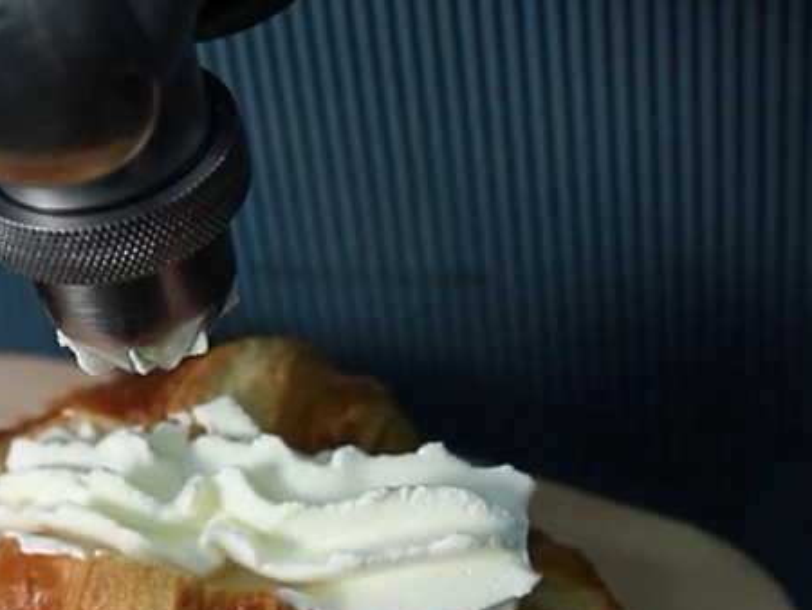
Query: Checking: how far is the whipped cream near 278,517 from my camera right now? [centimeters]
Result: About 47.4 cm.
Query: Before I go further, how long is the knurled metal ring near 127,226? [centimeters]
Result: About 3.7 cm.
